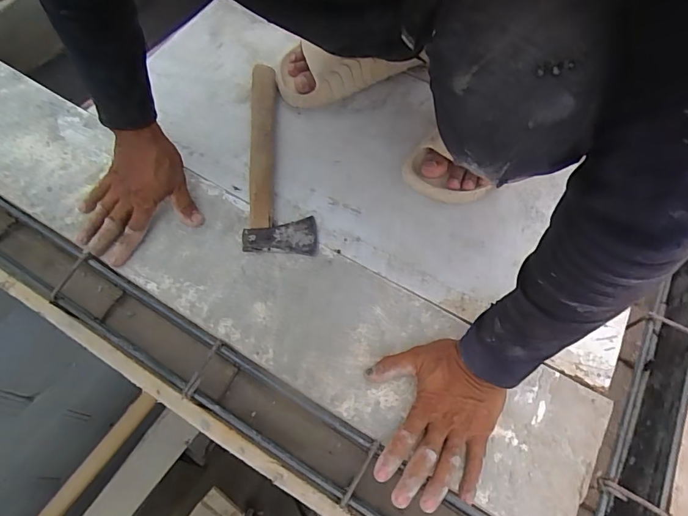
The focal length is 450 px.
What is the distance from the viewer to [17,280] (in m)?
0.55

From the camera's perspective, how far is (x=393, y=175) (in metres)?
0.66

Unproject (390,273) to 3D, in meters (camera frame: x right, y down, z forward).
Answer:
(0.060, 0.020, 0.585)

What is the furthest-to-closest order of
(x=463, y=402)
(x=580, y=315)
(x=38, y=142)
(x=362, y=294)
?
(x=38, y=142) > (x=362, y=294) > (x=463, y=402) > (x=580, y=315)

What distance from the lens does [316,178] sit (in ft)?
2.11

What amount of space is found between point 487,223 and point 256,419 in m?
0.40

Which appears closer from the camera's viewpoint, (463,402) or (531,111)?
(531,111)

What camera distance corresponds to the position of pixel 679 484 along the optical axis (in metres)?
0.47

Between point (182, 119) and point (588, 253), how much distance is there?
0.58m

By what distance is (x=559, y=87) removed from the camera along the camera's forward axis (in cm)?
24.5

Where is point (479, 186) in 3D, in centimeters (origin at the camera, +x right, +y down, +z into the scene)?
(18.5, -9.7, 61.8)

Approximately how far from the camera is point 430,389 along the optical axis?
18.90 inches

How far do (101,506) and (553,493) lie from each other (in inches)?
68.45

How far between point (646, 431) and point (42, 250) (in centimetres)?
85.4

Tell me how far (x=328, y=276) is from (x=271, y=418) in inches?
7.79

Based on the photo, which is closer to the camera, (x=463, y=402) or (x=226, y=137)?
(x=463, y=402)

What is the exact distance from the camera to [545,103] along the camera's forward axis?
0.25 metres

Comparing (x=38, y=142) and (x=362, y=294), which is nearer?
(x=362, y=294)

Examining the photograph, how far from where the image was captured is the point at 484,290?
574mm

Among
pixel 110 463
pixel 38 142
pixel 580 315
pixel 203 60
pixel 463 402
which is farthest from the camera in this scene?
pixel 110 463

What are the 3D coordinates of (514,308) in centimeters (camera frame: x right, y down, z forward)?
(15.4, 4.6, 41.1)

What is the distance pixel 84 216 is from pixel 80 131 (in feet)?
0.48

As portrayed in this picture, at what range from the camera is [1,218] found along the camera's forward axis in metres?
0.69
